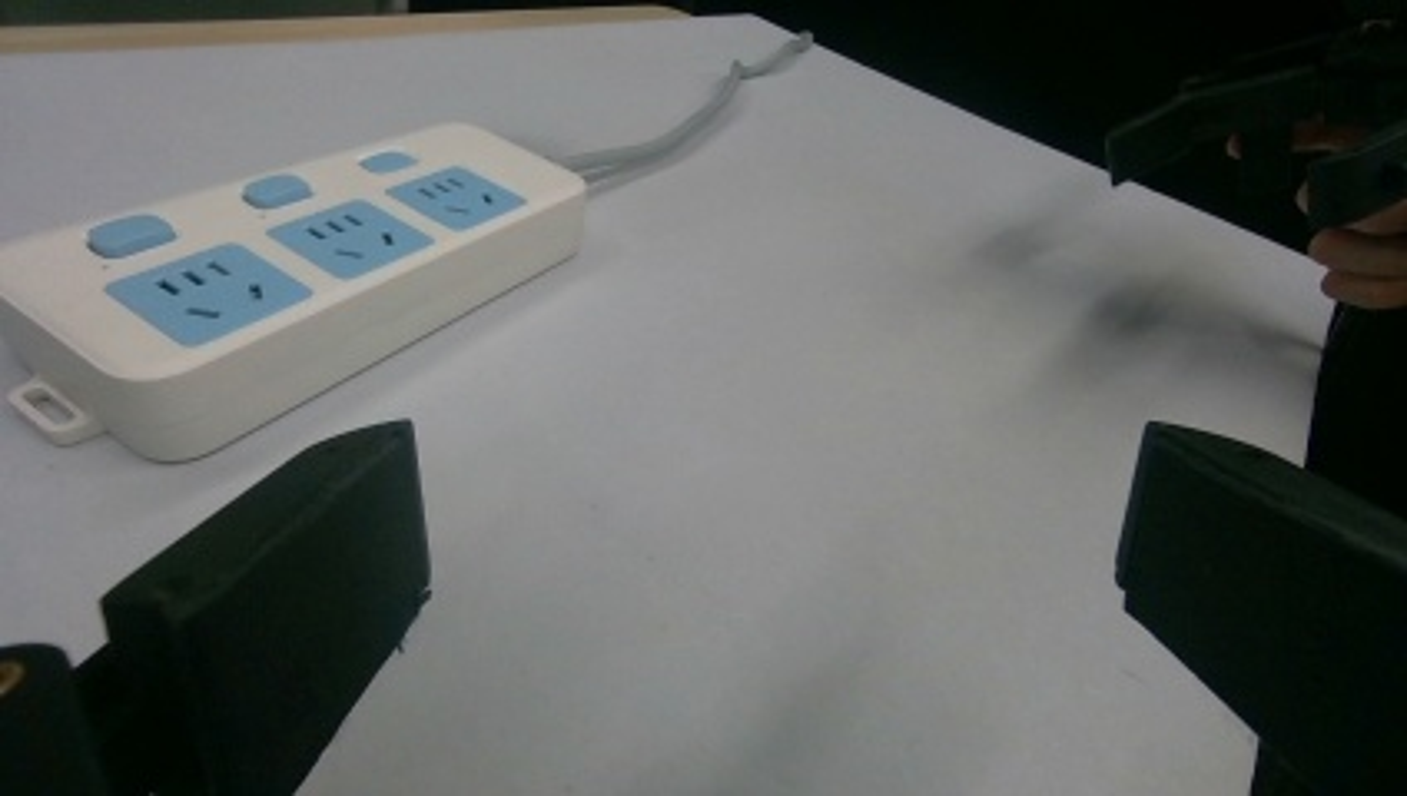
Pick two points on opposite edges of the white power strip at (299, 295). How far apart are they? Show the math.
Actual size ~ 16.5 cm
Edges: (33, 369), (583, 218)
Apparent size = sqrt((583 - 33)**2 + (369 - 218)**2) = 570 px
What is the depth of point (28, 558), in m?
0.152
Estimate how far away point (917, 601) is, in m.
0.196
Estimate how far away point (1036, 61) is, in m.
0.589
